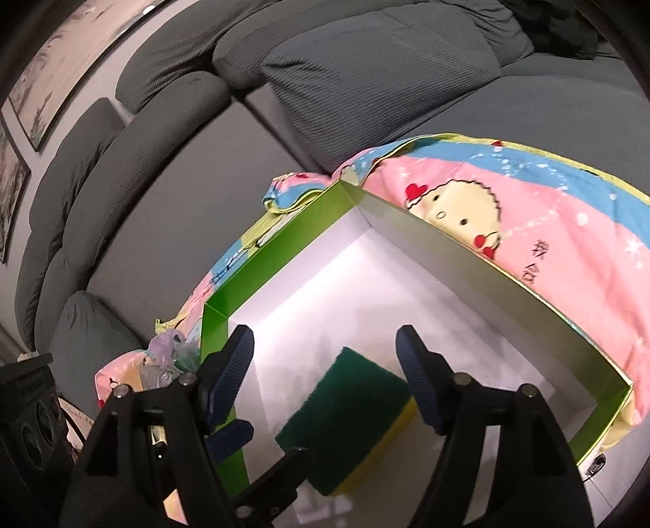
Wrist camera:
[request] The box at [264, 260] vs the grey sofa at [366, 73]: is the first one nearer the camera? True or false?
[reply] true
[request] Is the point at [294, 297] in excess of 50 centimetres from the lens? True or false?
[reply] false
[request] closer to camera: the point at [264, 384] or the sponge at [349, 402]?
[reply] the sponge at [349, 402]
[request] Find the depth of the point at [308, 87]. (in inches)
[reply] ~15.3 inches
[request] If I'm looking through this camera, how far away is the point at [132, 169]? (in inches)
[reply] ~18.1 inches
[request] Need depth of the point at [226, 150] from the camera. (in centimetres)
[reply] ~55.0 centimetres
